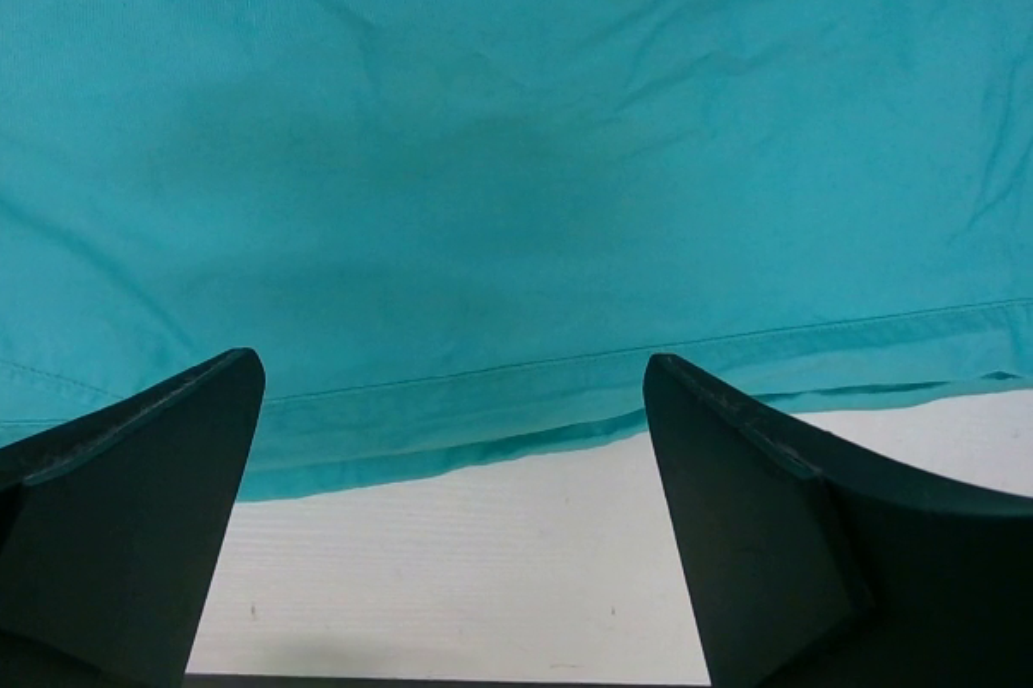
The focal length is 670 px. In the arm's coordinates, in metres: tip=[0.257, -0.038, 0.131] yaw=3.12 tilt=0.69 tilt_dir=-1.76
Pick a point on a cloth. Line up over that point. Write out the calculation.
Cloth: at (485, 175)
Going straight down, the gripper lands at: (425, 271)
Offset right in the picture: about 0.022 m
Offset up in the picture: about 0.036 m
Picture right, in the arm's axes = (cos(yaw), sin(yaw)) = (cos(3.12), sin(3.12)) = (-1.000, 0.022)
Picture up, in the arm's axes = (-sin(yaw), cos(yaw)) = (-0.022, -1.000)
Move = offset right * picture right + offset up * picture up = 0.022 * (-1.000, 0.022) + 0.036 * (-0.022, -1.000) = (-0.023, -0.036) m
Target = tip + move = (0.257, -0.038) + (-0.023, -0.036) = (0.234, -0.074) m
Length of the move = sqrt((-0.023)^2 + (-0.036)^2) = 0.043 m
Lined up to begin with (within 0.02 m)? 0.043 >= 0.02, so no
